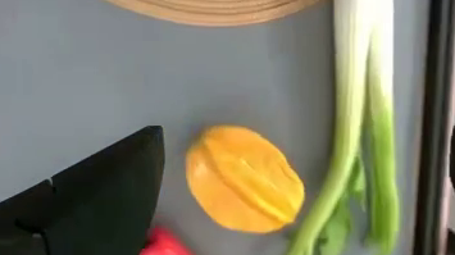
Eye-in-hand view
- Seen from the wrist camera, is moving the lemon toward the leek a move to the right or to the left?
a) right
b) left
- a
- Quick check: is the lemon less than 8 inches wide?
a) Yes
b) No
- a
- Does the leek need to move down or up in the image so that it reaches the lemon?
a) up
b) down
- b
